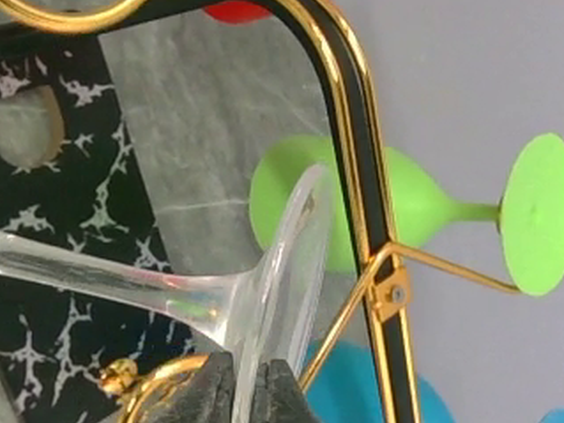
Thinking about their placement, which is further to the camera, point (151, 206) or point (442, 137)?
point (442, 137)

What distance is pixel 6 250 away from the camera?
160 millimetres

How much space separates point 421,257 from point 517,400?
1.392 feet

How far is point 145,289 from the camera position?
15.3 centimetres

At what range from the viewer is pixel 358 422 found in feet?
1.30

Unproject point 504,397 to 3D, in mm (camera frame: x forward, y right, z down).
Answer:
(640, 210, 175)

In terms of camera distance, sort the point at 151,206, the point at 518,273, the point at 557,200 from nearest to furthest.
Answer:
the point at 518,273
the point at 557,200
the point at 151,206

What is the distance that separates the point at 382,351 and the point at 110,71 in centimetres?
31.6

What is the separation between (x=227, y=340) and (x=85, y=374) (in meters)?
0.35

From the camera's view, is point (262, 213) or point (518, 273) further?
point (262, 213)

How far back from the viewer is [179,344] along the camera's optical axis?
1.701 ft

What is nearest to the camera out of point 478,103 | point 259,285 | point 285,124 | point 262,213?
point 259,285

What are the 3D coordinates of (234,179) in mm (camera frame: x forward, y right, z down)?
(575, -39, -25)

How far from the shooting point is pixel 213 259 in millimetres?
562

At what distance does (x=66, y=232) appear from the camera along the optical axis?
17.86 inches

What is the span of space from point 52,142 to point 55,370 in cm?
14.9

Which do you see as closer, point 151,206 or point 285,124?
point 151,206

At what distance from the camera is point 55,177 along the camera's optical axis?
0.45 meters

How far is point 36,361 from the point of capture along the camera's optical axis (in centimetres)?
44.0

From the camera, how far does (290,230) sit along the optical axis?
0.15m

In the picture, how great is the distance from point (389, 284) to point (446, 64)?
354mm

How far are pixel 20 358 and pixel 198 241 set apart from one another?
0.557 ft

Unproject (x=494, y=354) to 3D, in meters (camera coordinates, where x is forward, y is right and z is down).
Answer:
(0.634, 0.197, 0.133)
